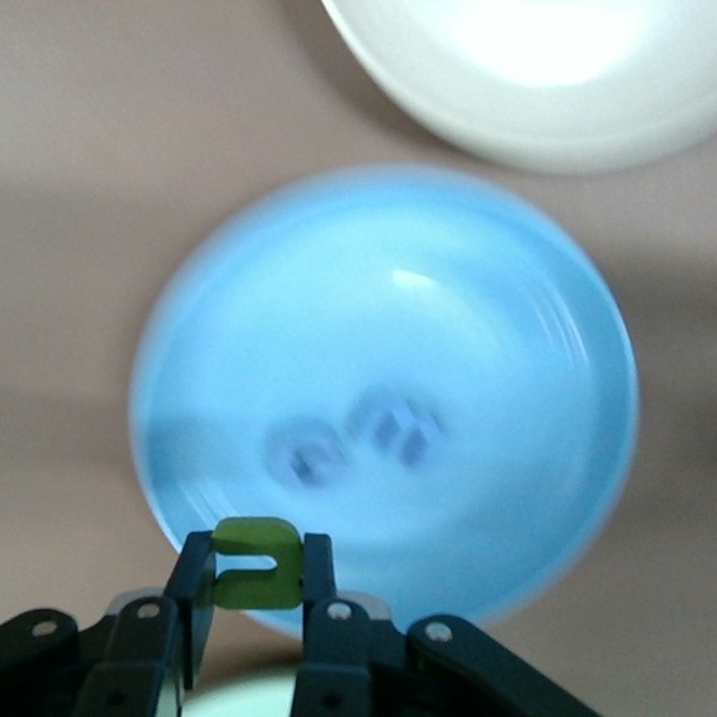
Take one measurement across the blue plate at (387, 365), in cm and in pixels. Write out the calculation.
Physical size ≈ 21.3 cm
Edge pixels: (158, 305), (627, 471)
Apparent size = √((627 − 158)² + (471 − 305)²) = 498 px
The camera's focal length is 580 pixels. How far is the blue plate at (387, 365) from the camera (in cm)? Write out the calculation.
Distance from the camera = focal length × physical size / apparent size = 580 × 21.3 / 498 = 24.8 cm
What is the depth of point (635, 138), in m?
0.220
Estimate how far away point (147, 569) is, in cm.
27.2
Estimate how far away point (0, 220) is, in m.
0.225
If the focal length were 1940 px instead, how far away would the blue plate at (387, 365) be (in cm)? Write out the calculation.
Distance from the camera = focal length × physical size / apparent size = 1940 × 21.3 / 498 = 83.0 cm
